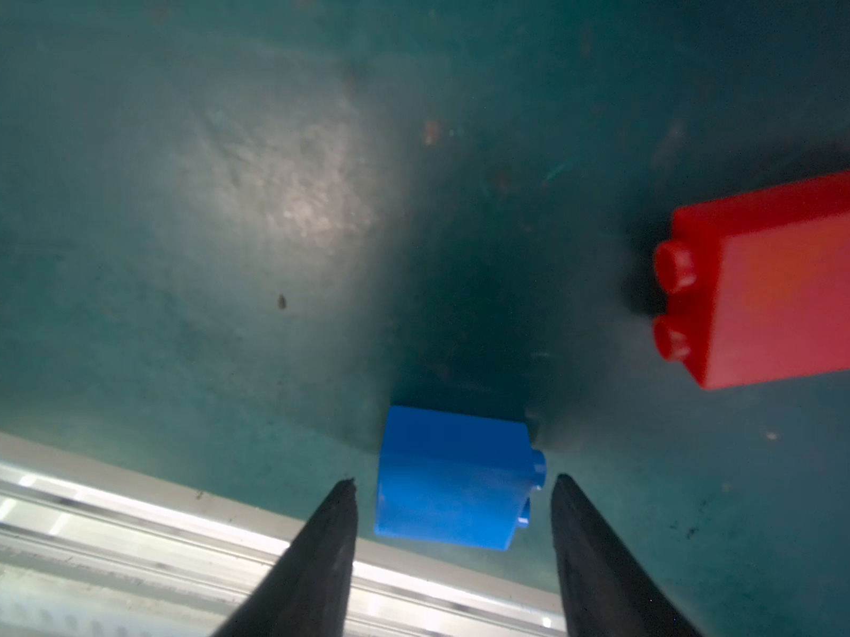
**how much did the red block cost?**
can't tell from a photo

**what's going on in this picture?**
a dark gripper is reaching down around a small blue toy block on a scuffed dark green surface, with a red block off to the right and a pale metallic strip along the bottom left.

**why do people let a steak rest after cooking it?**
resting helps the meat hold on to its juices when you cut it.

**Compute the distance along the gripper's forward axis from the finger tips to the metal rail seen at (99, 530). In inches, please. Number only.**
0.8

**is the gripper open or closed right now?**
it's open

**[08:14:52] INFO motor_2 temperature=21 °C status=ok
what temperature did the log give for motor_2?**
the log gives 21 °C for motor_2.

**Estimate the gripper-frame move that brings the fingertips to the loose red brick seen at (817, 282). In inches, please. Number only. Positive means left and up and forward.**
(-2.7, 2.5, 0.0)

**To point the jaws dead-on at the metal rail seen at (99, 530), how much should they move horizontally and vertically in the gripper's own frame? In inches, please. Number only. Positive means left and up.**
(5.0, -1.5)

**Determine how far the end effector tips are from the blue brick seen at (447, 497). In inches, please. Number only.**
0.2

